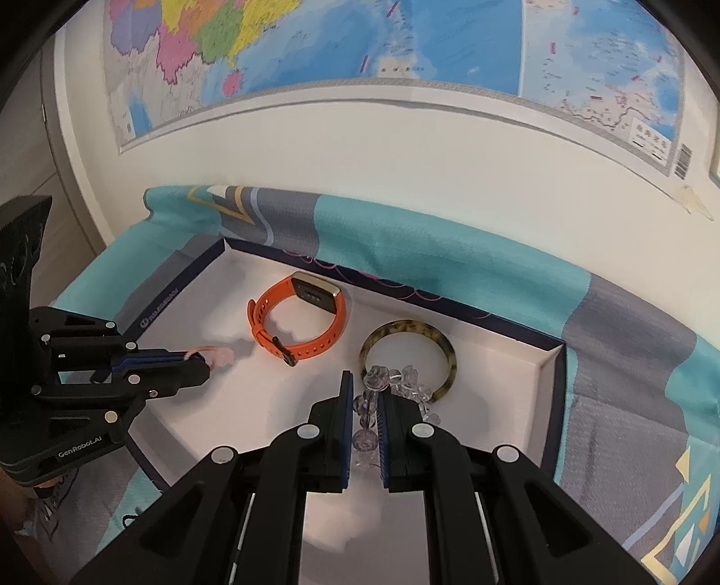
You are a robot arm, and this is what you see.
Input: Camera distance of the point at 526,324 (inches)?
Output: 8.3 in
Input: How far does the camera sit from the point at 147,218 (inches)?
Output: 16.1 in
Input: I want to know how far the point at 550,267 is from the camera. (Unit: inches)
Output: 7.1 in
